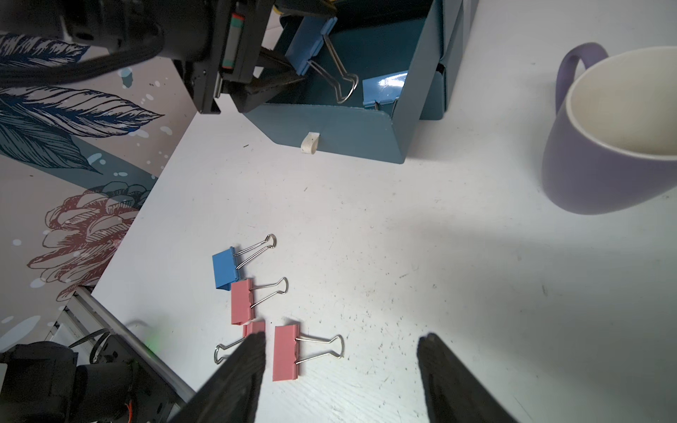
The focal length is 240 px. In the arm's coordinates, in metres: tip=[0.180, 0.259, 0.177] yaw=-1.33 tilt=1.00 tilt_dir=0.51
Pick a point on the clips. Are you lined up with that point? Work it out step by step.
Clips: at (285, 353)
Spot straight below the gripper: (406, 343)
Offset right in the picture ≈ -0.132 m
Offset up in the picture ≈ -0.010 m
Picture right, in the arm's axes = (cos(yaw), sin(yaw)) = (cos(-1.33), sin(-1.33)) = (0.238, -0.971)
Picture up, in the arm's axes = (-sin(yaw), cos(yaw)) = (0.971, 0.238)
Move = offset right × picture right + offset up × picture up = -0.132 × (0.238, -0.971) + (-0.010) × (0.971, 0.238) = (-0.041, 0.126) m
Target = tip + move = (0.180, 0.259) + (-0.041, 0.126) = (0.139, 0.385) m
Distance to move = √((-0.041)² + 0.126²) = 0.133 m
Lined up (within 0.02 m)? 0.133 ≥ 0.02, so no
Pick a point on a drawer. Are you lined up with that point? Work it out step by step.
Drawer: at (348, 136)
Spot straight below the gripper: (406, 343)
Offset right in the picture ≈ -0.016 m
Offset up in the picture ≈ 0.161 m
Picture right, in the arm's axes = (cos(yaw), sin(yaw)) = (cos(-1.33), sin(-1.33)) = (0.238, -0.971)
Picture up, in the arm's axes = (-sin(yaw), cos(yaw)) = (0.971, 0.238)
Move = offset right × picture right + offset up × picture up = -0.016 × (0.238, -0.971) + 0.161 × (0.971, 0.238) = (0.153, 0.054) m
Target = tip + move = (0.180, 0.259) + (0.153, 0.054) = (0.333, 0.313) m
Distance to move = √(0.153² + 0.054²) = 0.162 m
Lined up (within 0.02 m)? 0.162 ≥ 0.02, so no
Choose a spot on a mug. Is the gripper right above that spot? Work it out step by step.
Mug: at (594, 176)
Spot straight below the gripper: (406, 343)
Offset right in the picture ≈ 0.153 m
Offset up in the picture ≈ 0.098 m
Picture right, in the arm's axes = (cos(yaw), sin(yaw)) = (cos(-1.33), sin(-1.33)) = (0.238, -0.971)
Picture up, in the arm's axes = (-sin(yaw), cos(yaw)) = (0.971, 0.238)
Move = offset right × picture right + offset up × picture up = 0.153 × (0.238, -0.971) + 0.098 × (0.971, 0.238) = (0.132, -0.125) m
Target = tip + move = (0.180, 0.259) + (0.132, -0.125) = (0.312, 0.134) m
Distance to move = √(0.132² + (-0.125)²) = 0.182 m
Lined up (within 0.02 m)? 0.182 ≥ 0.02, so no
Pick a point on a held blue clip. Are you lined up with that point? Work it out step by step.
Held blue clip: at (309, 45)
Spot straight below the gripper: (406, 343)
Offset right in the picture ≈ -0.031 m
Offset up in the picture ≈ 0.215 m
Picture right, in the arm's axes = (cos(yaw), sin(yaw)) = (cos(-1.33), sin(-1.33)) = (0.238, -0.971)
Picture up, in the arm's axes = (-sin(yaw), cos(yaw)) = (0.971, 0.238)
Move = offset right × picture right + offset up × picture up = -0.031 × (0.238, -0.971) + 0.215 × (0.971, 0.238) = (0.201, 0.081) m
Target = tip + move = (0.180, 0.259) + (0.201, 0.081) = (0.381, 0.340) m
Distance to move = √(0.201² + 0.081²) = 0.217 m
Lined up (within 0.02 m)? 0.217 ≥ 0.02, so no
